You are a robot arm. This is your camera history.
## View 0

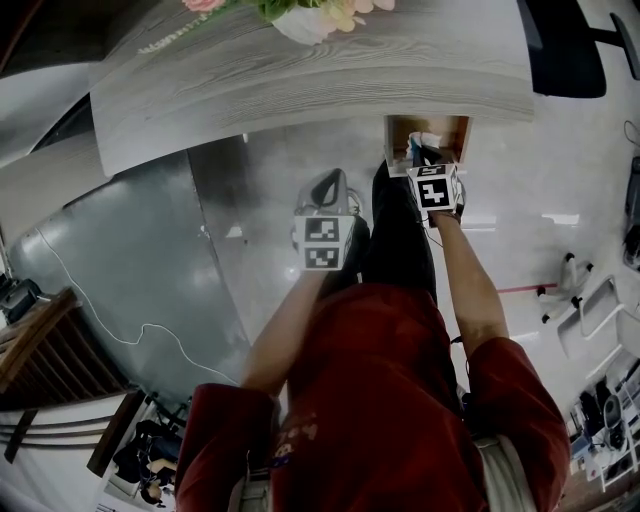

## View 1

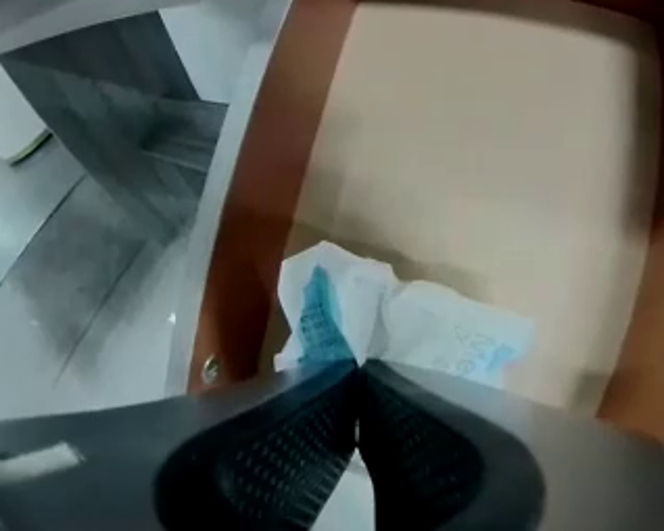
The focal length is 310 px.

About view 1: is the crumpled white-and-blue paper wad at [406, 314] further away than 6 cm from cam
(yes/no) yes
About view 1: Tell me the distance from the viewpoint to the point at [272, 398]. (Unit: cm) Roughly 8.4 cm.
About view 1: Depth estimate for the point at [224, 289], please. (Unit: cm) That's 12.9 cm.
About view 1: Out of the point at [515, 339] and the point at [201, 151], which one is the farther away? The point at [201, 151] is farther.
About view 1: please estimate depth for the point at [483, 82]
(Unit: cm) Roughly 12.6 cm.
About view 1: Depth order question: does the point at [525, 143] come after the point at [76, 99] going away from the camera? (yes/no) no
